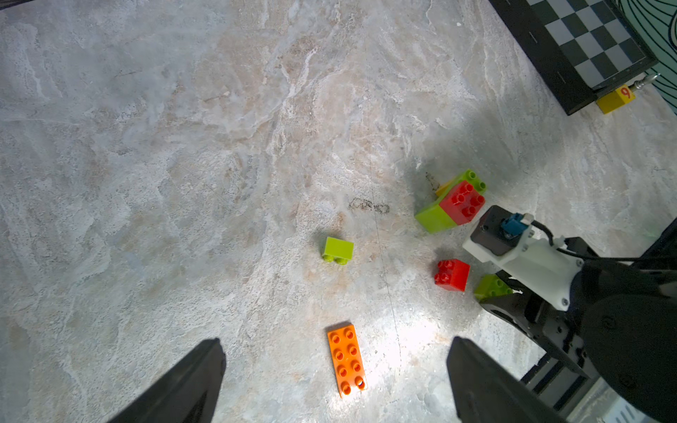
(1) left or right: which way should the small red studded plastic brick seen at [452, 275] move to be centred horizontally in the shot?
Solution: left
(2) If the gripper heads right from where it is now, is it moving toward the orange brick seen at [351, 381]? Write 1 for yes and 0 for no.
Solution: 1
